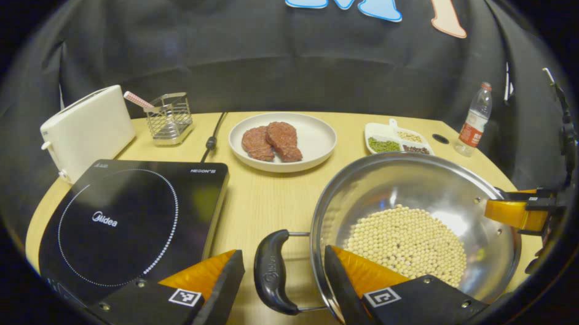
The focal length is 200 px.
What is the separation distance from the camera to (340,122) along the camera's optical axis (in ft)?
1.640

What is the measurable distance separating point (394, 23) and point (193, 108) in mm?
709

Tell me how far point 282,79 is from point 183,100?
278mm

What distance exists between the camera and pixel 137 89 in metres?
0.457

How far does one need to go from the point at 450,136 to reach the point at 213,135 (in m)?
0.708

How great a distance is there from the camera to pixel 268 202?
0.273 m

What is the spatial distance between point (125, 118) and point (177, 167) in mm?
311

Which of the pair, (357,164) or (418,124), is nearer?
(357,164)

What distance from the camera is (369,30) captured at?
0.416 meters

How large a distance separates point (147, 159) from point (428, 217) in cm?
52.7

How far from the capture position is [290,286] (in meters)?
0.170

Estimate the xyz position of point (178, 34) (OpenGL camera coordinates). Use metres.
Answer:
(-0.317, 0.417, -0.378)

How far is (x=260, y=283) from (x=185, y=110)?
451 millimetres

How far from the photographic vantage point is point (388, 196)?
247mm

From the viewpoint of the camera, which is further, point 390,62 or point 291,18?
point 390,62

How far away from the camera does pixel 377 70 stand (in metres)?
0.495

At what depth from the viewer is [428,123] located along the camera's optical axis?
0.548 meters

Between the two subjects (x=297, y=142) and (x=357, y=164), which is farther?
(x=297, y=142)

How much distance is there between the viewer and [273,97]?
543mm

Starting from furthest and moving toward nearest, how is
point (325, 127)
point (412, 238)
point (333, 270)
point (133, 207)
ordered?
point (325, 127) → point (412, 238) → point (133, 207) → point (333, 270)

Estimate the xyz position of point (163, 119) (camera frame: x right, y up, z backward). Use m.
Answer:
(-0.277, 0.106, -0.358)

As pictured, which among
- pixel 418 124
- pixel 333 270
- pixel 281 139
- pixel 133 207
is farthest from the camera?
pixel 418 124

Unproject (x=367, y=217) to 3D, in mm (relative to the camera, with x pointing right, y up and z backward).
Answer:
(101, -82, -233)
